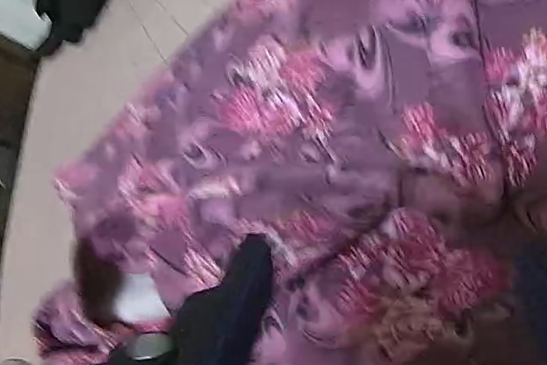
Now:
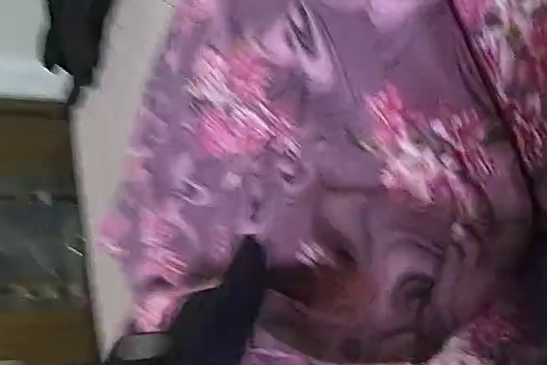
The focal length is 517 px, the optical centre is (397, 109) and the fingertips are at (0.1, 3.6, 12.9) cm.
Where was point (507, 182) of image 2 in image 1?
[494, 187]
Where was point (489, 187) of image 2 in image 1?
[481, 186]
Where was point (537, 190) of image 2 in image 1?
[514, 201]
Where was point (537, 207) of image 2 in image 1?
[512, 211]
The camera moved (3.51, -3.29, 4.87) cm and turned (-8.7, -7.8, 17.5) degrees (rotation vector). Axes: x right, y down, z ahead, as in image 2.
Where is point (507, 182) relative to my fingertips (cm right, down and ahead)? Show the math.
Match in image 1: (494, 187)
Lens distortion: small
Without the rotation = (494, 187) rotated by (8.7, 7.8, -17.5) degrees = (575, 66)
Parallax in y = 66 − 182 = -116 px
Pixels from centre = 66 − 109 = -43 px
Depth = (focal length × move down − pixels from centre × move ahead) / parallax = (517 × (-3.29) − (-43) × 4.87) / (-116) = (-1700.93 − (-209.41)) / (-116) = -1491.52 / (-116) = 12.9 cm
Right of the camera = (x − centre x) × depth / focal length = (507 − 397) × 12.9 / 517 = 2.7 cm
Down from the camera = (y − centre y) × depth / focal length = (182 − 109) × 12.9 / 517 = 1.8 cm
Offset = (right, down, depth) − fingertips = (2.7, 1.8, 12.9) − (0.1, 3.6, 12.9) = (2.6, -1.8, 0.0) cm
Between the fingers? maybe
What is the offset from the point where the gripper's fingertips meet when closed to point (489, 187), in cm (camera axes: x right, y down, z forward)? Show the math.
Match in image 1: (481, 186)
Lens distortion: small
Without the rotation = (481, 186) rotated by (8.7, 7.8, -17.5) degrees = (562, 69)
Parallax in y = 69 − 187 = -118 px
Pixels from centre = 69 − 109 = -40 px
Depth = (focal length × move down − pixels from centre × move ahead) / parallax = (517 × (-3.29) − (-40) × 4.87) / (-118) = (-1700.93 − (-194.8)) / (-118) = -1506.13 / (-118) = 12.8 cm
Right of the camera = (x − centre x) × depth / focal length = (489 − 397) × 12.8 / 517 = 2.3 cm
Down from the camera = (y − centre y) × depth / focal length = (187 − 109) × 12.8 / 517 = 1.9 cm
Offset = (right, down, depth) − fingertips = (2.3, 1.9, 12.8) − (0.1, 3.6, 12.9) = (2.2, -1.7, -0.1) cm
Between the fingers? maybe
